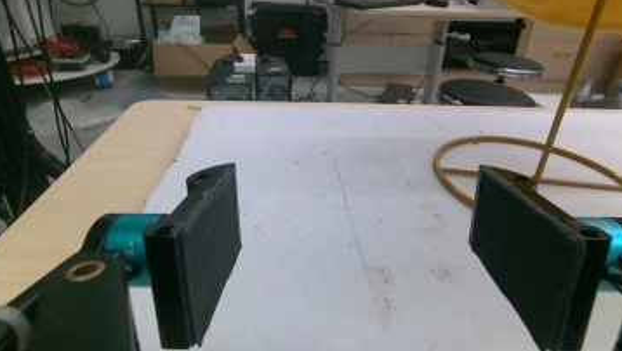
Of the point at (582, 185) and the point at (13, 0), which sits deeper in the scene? The point at (13, 0)
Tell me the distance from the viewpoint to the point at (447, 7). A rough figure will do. Roughly 152 centimetres
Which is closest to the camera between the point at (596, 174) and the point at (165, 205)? The point at (165, 205)
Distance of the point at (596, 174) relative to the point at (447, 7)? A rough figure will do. Roughly 143 centimetres
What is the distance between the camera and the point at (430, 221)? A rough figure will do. Roughly 25 centimetres
